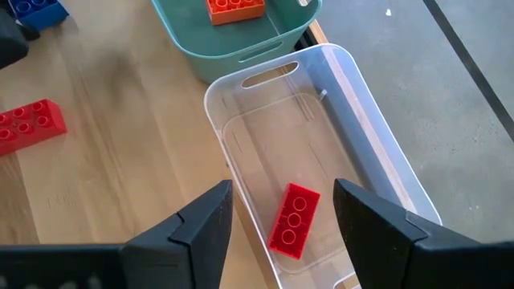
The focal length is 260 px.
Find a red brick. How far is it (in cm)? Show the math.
Pixel: (293, 220)
Edges: (283, 254), (305, 187)
Apparent size = √((305 − 283)² + (254 − 187)²) = 71 px
Real size ≈ 6.5 cm
Distance = focal length × real size / apparent size = 260 × 6.5 / 71 = 23.8 cm
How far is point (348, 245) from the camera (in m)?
0.093
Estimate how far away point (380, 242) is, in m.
0.072
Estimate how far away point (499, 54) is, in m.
1.258
